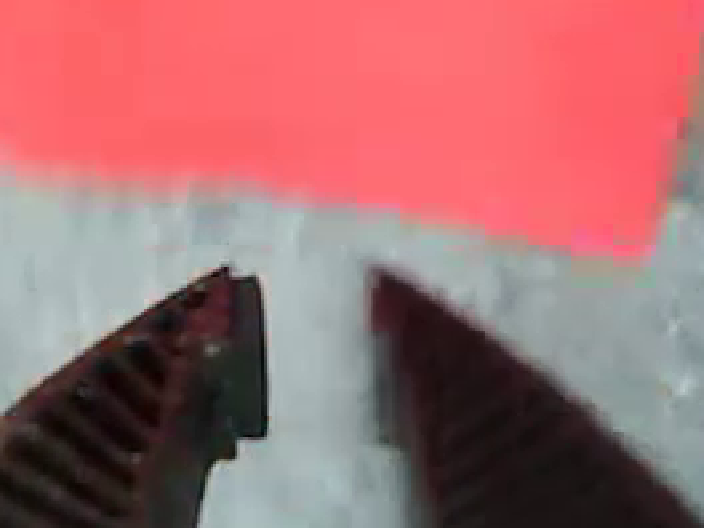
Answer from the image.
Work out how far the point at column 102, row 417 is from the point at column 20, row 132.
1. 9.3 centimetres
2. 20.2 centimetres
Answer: 1. 9.3 centimetres
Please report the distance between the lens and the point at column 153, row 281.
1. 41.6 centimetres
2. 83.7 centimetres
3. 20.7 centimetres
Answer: 3. 20.7 centimetres
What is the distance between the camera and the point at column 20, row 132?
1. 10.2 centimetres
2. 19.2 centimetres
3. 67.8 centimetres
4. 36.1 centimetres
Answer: 2. 19.2 centimetres
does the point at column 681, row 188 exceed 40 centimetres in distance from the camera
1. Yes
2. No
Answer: 2. No
